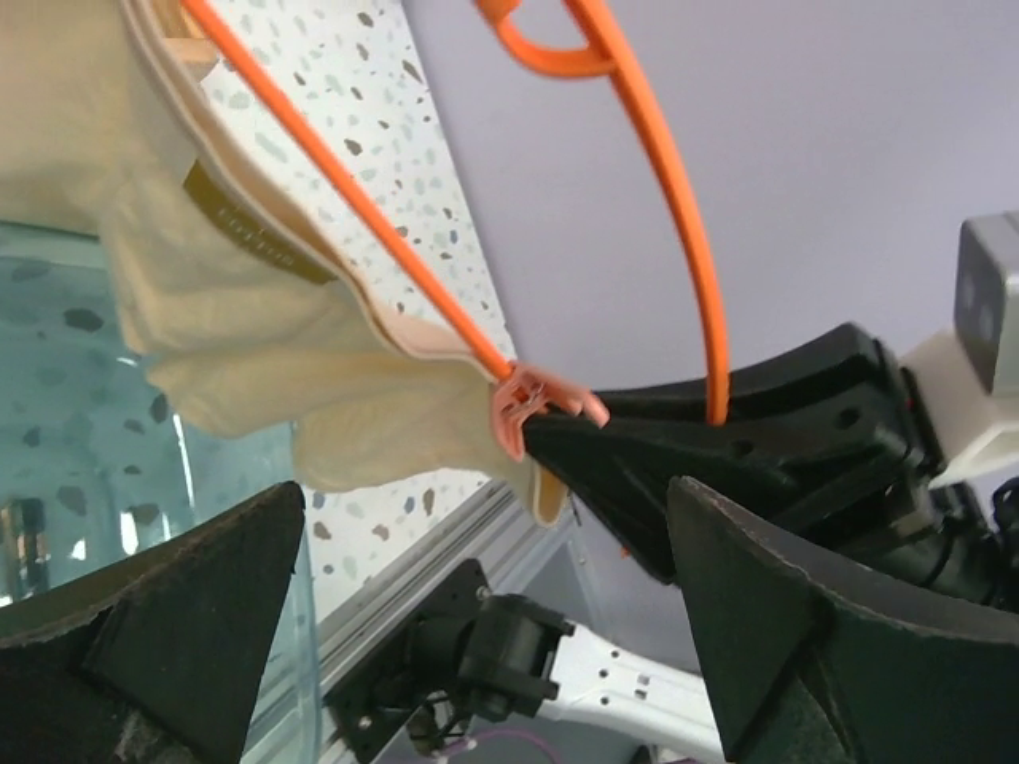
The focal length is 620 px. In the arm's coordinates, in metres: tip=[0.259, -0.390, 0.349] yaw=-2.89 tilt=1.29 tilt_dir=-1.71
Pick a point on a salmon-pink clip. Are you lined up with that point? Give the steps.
Salmon-pink clip: pixel (529, 390)
Where the gripper would land if lowered straight down: (17, 522)
Offset right in the image ≈ 0.063 m
Offset up in the image ≈ 0.043 m
Image right, in the arm's axes = (cos(yaw), sin(yaw)) = (cos(-2.89), sin(-2.89)) = (-0.969, -0.249)
Image up, in the arm's axes = (-sin(yaw), cos(yaw)) = (0.249, -0.969)
Move = offset right · image right + offset up · image up = 0.063 · (-0.969, -0.249) + 0.043 · (0.249, -0.969) = (-0.050, -0.057) m
New position = tip + move = (0.259, -0.390) + (-0.050, -0.057) = (0.209, -0.447) m
Length of the move = √((-0.050)² + (-0.057)²) = 0.076 m
Lined up (within 0.02 m)? 0.076 ≥ 0.02, so no
